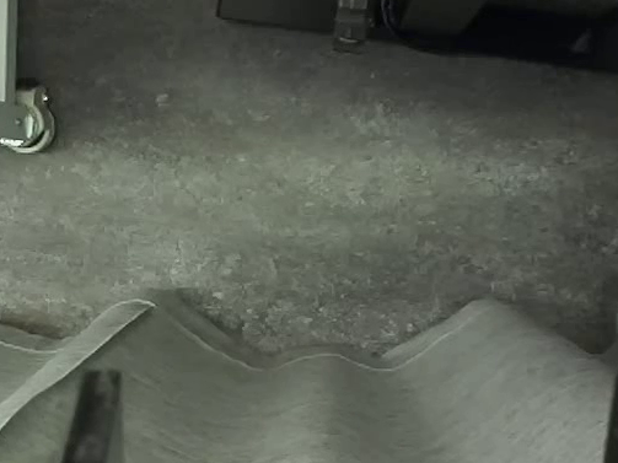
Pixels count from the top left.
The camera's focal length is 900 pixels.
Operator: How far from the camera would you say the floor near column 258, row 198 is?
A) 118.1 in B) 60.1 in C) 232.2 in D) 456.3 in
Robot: B
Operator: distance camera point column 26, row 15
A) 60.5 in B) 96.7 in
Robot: A
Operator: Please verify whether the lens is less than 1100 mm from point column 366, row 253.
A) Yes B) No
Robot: B
